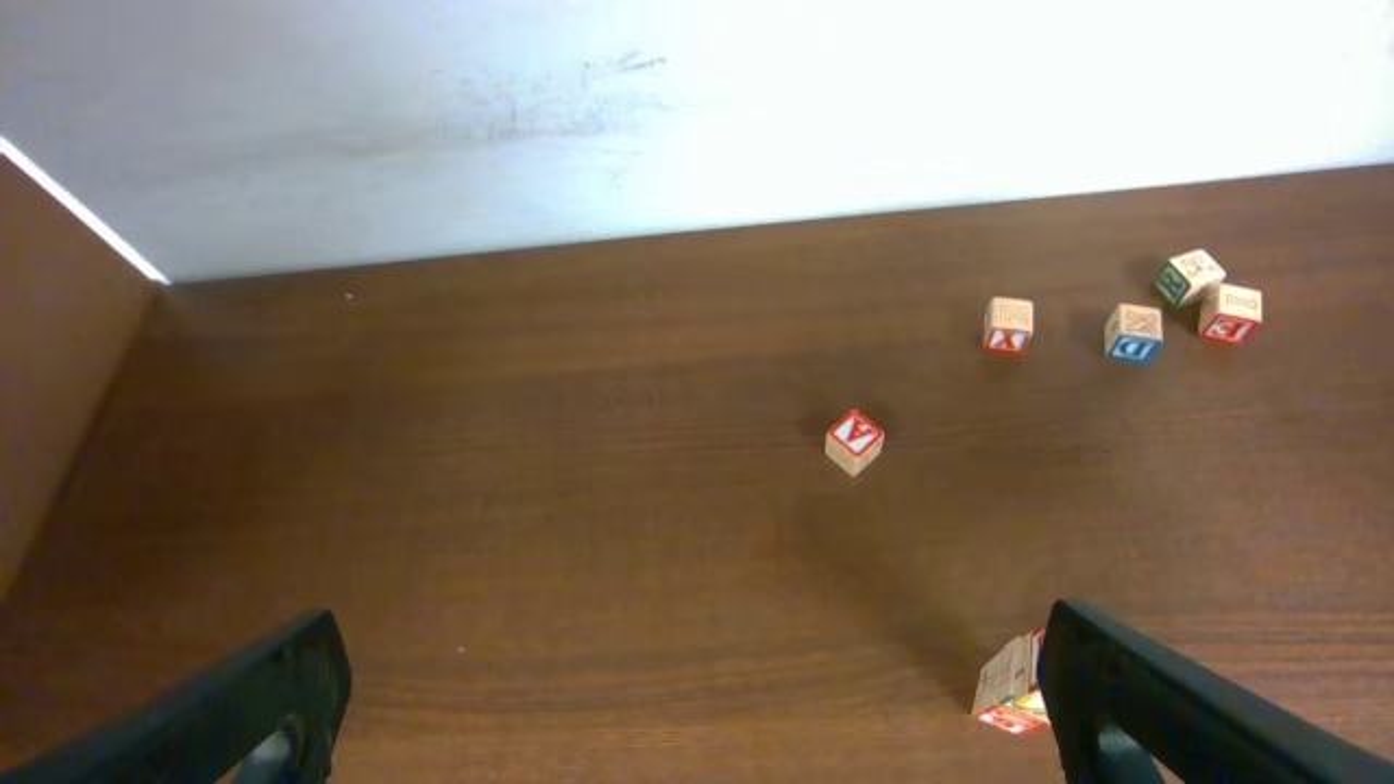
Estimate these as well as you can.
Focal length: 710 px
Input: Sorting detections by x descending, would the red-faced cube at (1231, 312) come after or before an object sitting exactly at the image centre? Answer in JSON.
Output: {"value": "before"}
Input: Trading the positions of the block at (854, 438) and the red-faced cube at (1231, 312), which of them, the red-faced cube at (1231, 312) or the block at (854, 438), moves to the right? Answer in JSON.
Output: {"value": "the block"}
